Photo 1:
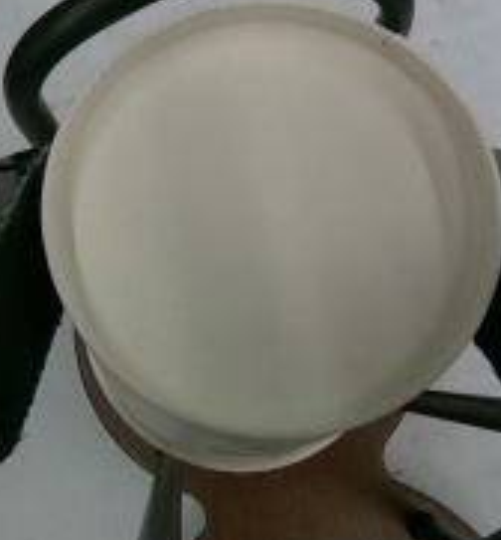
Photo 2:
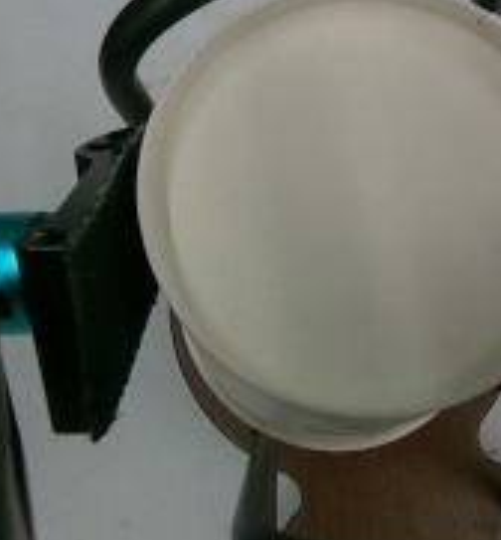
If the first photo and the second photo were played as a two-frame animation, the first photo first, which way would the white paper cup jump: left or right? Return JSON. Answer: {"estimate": "right"}
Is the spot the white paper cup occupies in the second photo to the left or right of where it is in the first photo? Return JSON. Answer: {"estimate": "right"}
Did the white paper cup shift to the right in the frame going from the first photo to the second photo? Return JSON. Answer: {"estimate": "yes"}
